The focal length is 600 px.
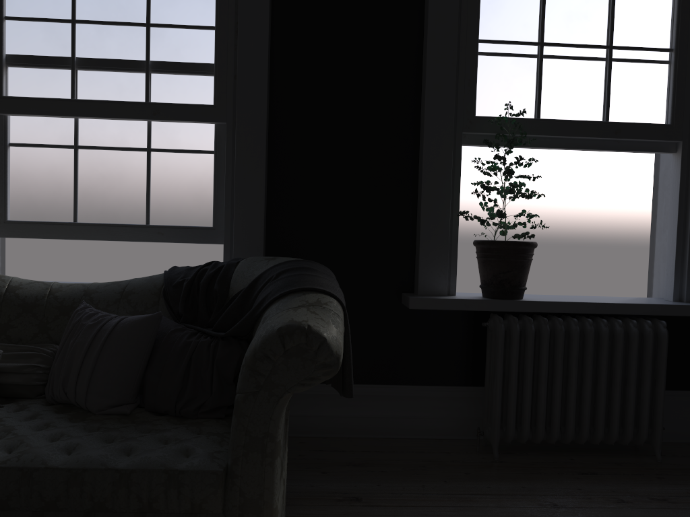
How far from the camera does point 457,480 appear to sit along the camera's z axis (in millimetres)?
3100

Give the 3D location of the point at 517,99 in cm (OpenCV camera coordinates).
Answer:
(105, -104, 363)

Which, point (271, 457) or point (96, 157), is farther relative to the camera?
point (96, 157)

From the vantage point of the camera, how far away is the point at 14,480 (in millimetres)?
2032

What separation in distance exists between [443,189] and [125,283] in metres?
1.88

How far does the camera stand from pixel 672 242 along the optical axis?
12.3ft

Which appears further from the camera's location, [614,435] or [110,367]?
[614,435]

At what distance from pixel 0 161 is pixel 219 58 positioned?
143cm

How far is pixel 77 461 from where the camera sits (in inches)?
81.8

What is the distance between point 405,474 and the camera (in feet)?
10.4

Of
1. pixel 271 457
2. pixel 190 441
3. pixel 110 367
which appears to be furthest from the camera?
pixel 110 367

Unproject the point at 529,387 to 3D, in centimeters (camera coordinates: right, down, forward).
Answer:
(105, 67, 341)

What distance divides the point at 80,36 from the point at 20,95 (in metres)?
0.49

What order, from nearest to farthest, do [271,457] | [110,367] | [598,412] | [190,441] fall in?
[271,457], [190,441], [110,367], [598,412]

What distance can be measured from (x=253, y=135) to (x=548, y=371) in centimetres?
226

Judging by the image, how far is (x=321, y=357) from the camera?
2.02 m

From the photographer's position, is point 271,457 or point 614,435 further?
point 614,435

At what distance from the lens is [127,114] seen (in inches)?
138

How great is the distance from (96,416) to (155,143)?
175cm

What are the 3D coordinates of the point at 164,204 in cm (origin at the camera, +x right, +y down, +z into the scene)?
(-109, -40, 361)

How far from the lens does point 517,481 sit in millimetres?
3117

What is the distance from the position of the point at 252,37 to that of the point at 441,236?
5.29ft

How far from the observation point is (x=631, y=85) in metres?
3.65
